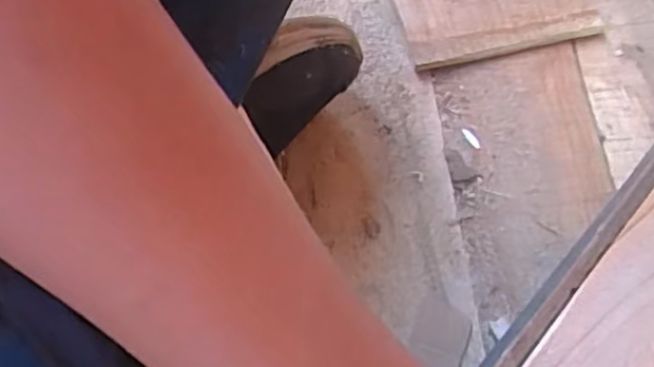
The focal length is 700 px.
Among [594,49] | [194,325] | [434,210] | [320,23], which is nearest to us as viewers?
[194,325]

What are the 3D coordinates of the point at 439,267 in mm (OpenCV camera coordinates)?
(59, 44, 369)

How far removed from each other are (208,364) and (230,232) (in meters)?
0.04

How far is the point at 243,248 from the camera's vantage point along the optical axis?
0.17m

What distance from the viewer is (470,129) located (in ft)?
1.33

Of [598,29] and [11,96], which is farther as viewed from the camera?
[598,29]

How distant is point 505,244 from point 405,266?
0.182 ft

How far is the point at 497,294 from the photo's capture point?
363 millimetres

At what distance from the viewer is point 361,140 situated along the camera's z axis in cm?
40.3

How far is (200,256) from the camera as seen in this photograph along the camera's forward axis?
16.0cm

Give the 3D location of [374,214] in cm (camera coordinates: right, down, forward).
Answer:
(2.6, 1.7, 38.5)

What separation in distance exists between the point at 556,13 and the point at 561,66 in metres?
0.03

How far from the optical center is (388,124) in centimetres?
40.7

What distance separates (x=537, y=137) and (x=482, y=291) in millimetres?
97

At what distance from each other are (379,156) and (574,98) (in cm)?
12.1

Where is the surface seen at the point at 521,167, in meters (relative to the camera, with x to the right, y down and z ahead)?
(0.109, -0.009, 0.392)

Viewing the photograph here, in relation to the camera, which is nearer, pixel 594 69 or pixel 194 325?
pixel 194 325

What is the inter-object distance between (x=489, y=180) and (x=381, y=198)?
6.1 centimetres

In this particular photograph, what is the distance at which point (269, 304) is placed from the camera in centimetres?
17.2

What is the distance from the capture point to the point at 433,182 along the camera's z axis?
389 millimetres

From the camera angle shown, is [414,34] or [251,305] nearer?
[251,305]

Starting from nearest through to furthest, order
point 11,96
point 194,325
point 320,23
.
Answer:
point 11,96 → point 194,325 → point 320,23

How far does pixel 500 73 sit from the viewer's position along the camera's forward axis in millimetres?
417
